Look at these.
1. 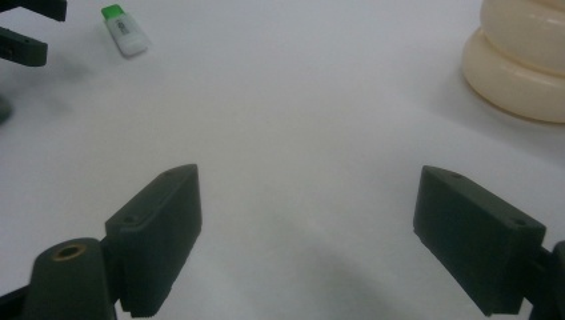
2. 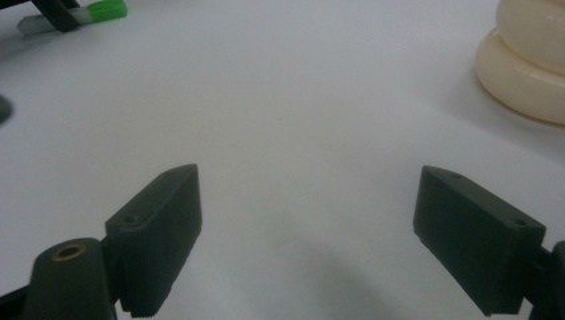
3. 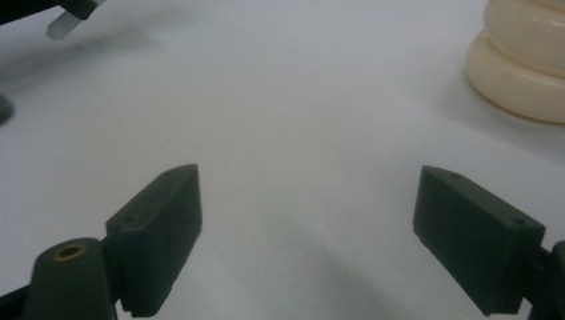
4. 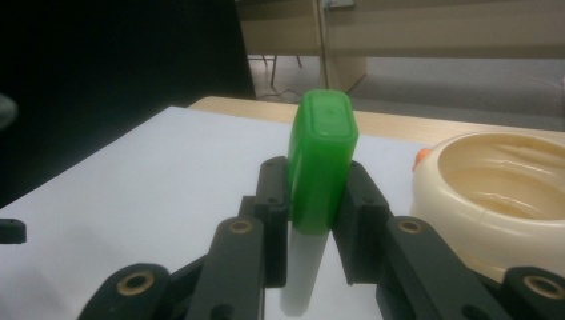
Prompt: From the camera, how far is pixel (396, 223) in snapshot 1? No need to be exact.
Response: The camera is 6 inches from pixel (396, 223) in snapshot 1.

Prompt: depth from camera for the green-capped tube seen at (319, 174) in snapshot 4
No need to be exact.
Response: I'd say 3 inches.

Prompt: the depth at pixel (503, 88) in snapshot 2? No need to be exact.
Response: Pixel (503, 88) in snapshot 2 sits about 7 inches away.

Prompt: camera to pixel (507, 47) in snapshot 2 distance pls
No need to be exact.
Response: Roughly 7 inches from the viewpoint.

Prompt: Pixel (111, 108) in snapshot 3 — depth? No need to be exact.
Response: Depth: 10 inches.

